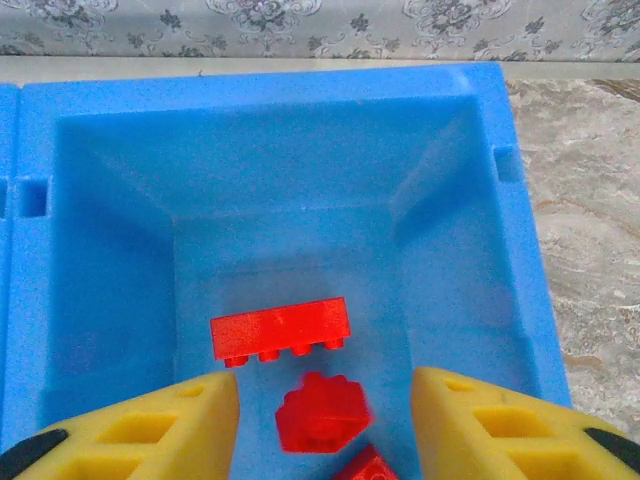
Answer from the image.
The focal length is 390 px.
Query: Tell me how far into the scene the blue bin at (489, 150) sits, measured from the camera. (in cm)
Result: About 12.4 centimeters
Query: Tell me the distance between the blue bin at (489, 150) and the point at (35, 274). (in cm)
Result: About 13.8 centimeters
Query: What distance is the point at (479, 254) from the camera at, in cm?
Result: About 13.8 centimeters
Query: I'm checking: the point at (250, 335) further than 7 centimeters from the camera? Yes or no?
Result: Yes
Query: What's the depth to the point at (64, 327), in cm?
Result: About 10.9 centimeters
